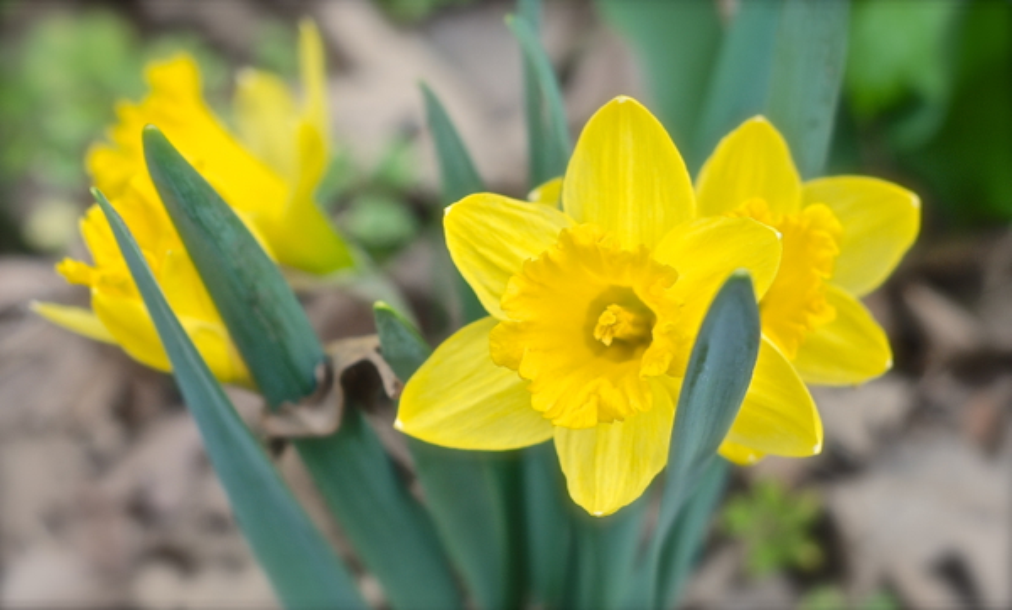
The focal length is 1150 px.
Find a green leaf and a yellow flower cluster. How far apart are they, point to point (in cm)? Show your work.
Green leaf: at (238, 277), depth ≈ 23.6 cm
Yellow flower cluster: at (655, 300), depth ≈ 22.1 cm
Difference across the image ≈ 8.4 cm
Depth difference = 23.6 - 22.1 = 1.5 cm
Straight-line distance = √(difference across the image² + depth difference²) = √(8.4² + 1.5²) = 8.5 cm
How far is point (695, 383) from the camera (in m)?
0.208
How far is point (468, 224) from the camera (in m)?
0.225
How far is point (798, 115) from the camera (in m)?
0.257
